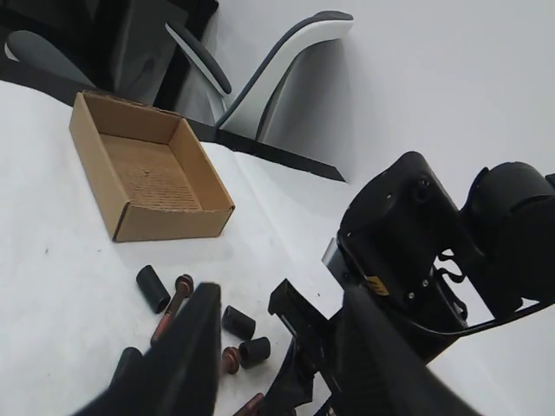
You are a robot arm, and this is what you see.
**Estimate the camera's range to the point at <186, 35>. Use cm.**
111.2

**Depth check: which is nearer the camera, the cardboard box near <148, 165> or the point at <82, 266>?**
point at <82, 266>

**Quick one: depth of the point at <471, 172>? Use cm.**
61.8

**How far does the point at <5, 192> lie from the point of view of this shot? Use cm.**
35.0

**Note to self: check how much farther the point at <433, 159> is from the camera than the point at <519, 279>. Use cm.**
43.2

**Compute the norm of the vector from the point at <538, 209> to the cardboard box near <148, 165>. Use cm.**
37.4

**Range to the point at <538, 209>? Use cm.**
22.0

